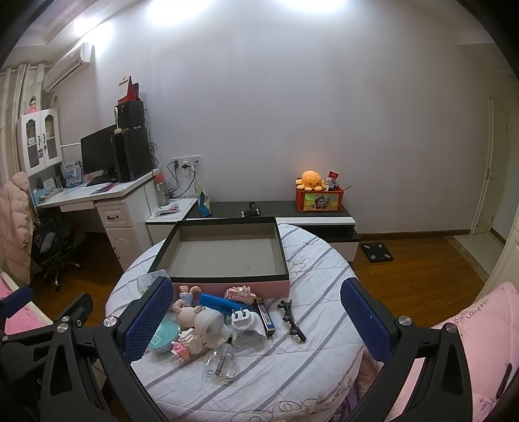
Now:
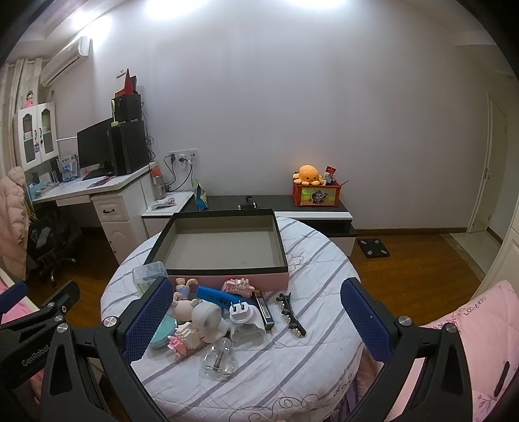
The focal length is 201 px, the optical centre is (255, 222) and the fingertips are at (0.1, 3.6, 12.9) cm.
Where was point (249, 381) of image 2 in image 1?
[250, 385]
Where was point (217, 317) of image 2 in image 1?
[219, 323]
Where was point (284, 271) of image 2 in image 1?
[285, 278]
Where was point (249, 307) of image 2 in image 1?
[250, 314]
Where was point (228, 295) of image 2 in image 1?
[230, 302]
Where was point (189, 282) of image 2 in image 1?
[192, 289]
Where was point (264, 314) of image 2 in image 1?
[266, 320]
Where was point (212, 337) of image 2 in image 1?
[215, 342]
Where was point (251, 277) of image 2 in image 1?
[253, 284]
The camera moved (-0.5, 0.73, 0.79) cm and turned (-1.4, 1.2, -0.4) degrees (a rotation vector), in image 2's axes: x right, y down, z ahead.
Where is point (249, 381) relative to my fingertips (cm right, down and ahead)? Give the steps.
Match in image 1: (250, 385)
Lens distortion: too large to triangulate
Depth ≈ 21.2 cm
Right of the camera ≈ -0.8 cm
Down from the camera ≈ 21.7 cm
Offset = (right, down, depth) - fingertips = (-0.8, 21.7, 21.2) - (0.1, 3.6, 12.9) = (-0.9, 18.1, 8.3) cm
Between the fingers? no
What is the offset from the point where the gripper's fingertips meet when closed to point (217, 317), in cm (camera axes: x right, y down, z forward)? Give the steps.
Match in image 1: (219, 323)
Lens distortion: too large to triangulate
Depth ≈ 26.3 cm
Right of the camera ≈ -5.5 cm
Down from the camera ≈ 13.6 cm
Offset = (right, down, depth) - fingertips = (-5.5, 13.6, 26.3) - (0.1, 3.6, 12.9) = (-5.6, 10.0, 13.4) cm
Between the fingers? no
